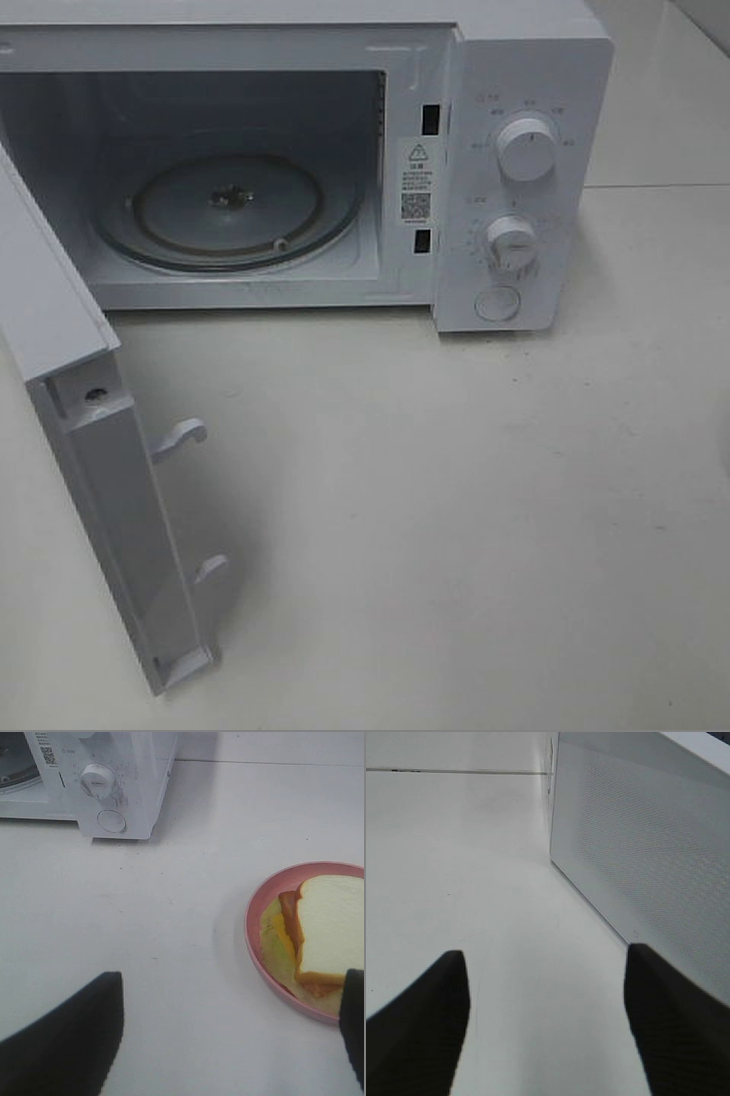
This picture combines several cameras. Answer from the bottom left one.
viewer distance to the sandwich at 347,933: 38 cm
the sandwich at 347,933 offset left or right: 12 cm to the right
